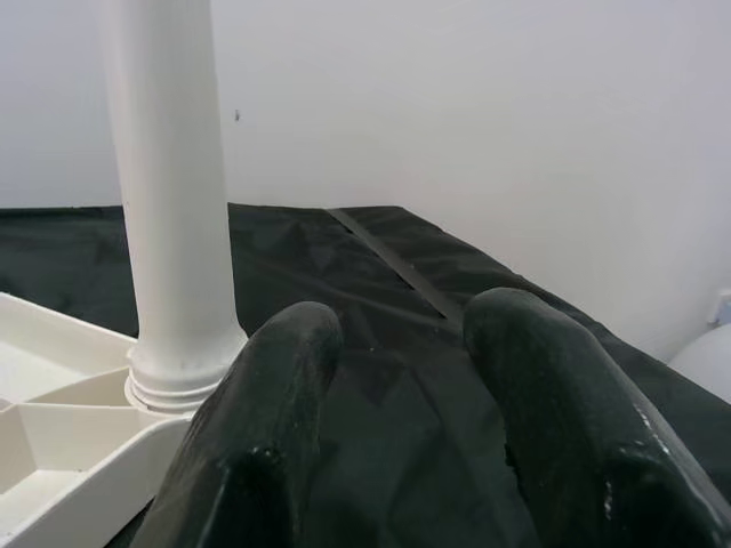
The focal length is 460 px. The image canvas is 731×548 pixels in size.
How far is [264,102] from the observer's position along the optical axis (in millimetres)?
492

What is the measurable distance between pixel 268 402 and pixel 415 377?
8.18 inches

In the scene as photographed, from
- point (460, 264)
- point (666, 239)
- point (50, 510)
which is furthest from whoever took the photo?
point (666, 239)

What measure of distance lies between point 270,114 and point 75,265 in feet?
0.81

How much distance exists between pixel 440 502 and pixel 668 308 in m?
0.86

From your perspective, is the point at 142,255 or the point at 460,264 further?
the point at 460,264

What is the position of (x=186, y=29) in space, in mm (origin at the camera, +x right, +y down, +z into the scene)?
(-57, -75, 145)

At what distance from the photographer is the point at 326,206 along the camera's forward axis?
21.52 inches

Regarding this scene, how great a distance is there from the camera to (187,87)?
14.9 centimetres

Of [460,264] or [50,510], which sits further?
[460,264]

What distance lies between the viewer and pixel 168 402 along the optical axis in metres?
0.17

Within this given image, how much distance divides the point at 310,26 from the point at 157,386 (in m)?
0.43

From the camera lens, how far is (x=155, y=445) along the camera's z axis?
16.5 cm

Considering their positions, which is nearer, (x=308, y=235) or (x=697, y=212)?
(x=308, y=235)

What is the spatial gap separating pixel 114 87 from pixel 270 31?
379mm

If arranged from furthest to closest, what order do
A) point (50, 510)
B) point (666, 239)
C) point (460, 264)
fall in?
point (666, 239), point (460, 264), point (50, 510)

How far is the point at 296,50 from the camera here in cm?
48.7

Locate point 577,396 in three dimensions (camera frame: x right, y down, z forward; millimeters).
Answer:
(28, 17, 61)

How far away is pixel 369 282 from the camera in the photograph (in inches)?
15.06

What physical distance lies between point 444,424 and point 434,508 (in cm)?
5.2

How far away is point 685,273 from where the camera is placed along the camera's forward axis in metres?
0.85

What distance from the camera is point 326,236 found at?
47.5cm

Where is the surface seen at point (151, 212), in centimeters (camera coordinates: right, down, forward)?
(-7.5, -1.9, 16.0)
